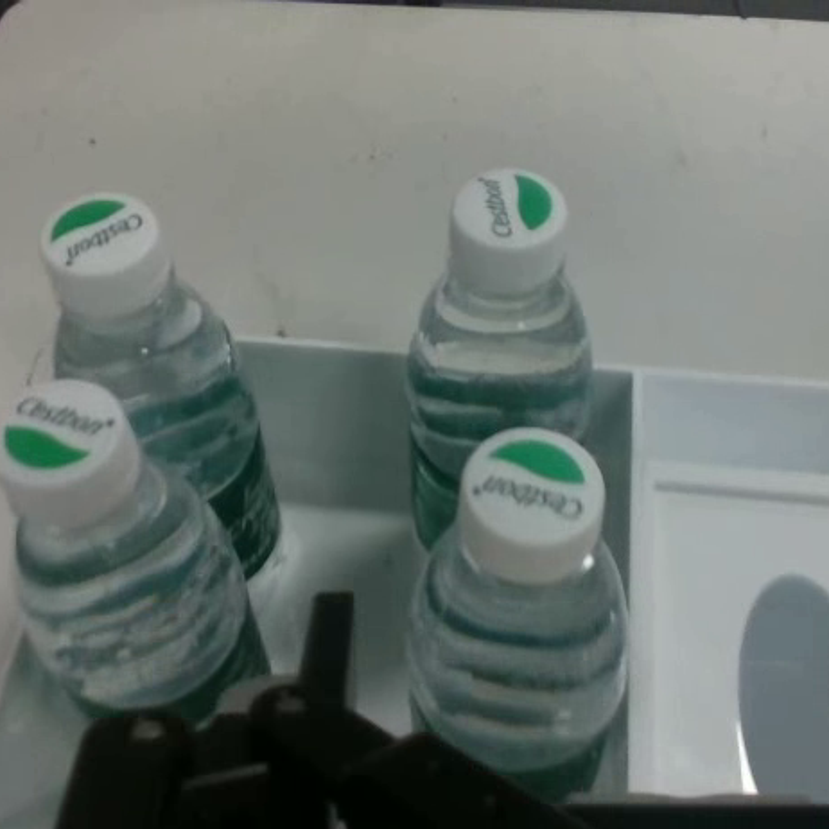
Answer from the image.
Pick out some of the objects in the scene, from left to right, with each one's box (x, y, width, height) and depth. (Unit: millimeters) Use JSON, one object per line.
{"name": "clear plastic water bottle", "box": [41, 194, 239, 384], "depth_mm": 298}
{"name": "clear plastic water bottle", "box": [407, 429, 221, 371], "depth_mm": 258}
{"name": "clear plastic water bottle", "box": [407, 169, 185, 378], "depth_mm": 313}

